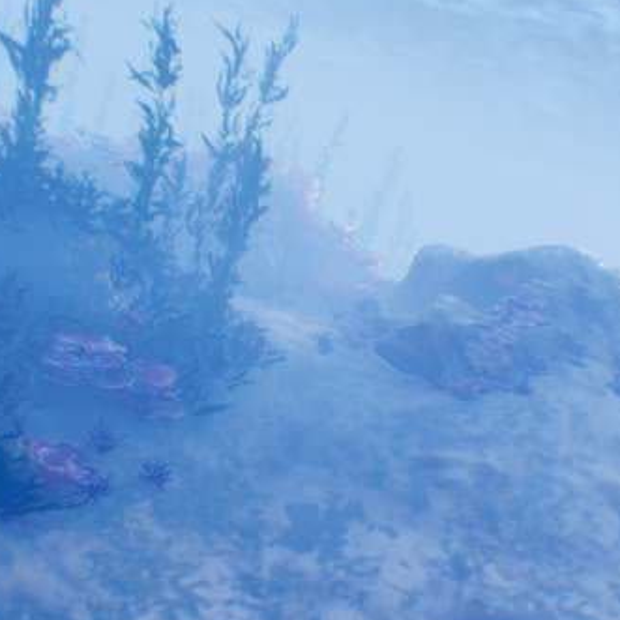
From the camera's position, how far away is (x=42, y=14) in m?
11.4

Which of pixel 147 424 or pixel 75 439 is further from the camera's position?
pixel 147 424

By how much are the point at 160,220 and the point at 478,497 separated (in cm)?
1575

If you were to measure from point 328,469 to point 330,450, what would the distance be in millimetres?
513

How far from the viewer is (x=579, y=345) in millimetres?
12916

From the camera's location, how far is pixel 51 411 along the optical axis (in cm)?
988

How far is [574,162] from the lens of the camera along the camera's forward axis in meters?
53.1

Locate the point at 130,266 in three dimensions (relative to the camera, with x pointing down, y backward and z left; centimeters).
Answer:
(-85, -1326, 385)

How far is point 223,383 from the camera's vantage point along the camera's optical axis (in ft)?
41.3

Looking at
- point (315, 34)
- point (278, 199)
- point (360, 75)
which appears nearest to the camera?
point (278, 199)

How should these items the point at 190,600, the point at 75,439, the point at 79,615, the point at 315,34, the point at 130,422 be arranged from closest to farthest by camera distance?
the point at 79,615, the point at 190,600, the point at 75,439, the point at 130,422, the point at 315,34

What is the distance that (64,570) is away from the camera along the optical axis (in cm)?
753

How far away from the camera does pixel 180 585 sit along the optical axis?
7834 mm

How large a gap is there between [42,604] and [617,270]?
13.5 metres

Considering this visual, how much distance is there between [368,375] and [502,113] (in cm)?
3535

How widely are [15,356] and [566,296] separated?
11507 mm

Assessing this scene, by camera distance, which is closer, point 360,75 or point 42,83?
point 42,83

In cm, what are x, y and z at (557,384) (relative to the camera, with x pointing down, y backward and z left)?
(162, -1231, -522)

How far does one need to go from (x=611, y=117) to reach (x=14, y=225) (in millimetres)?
33486

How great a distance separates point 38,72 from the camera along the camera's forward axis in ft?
39.2

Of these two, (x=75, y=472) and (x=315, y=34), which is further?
(x=315, y=34)

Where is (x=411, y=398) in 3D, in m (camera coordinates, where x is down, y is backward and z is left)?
(1.97, -12.83, -2.22)

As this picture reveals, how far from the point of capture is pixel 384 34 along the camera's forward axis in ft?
113
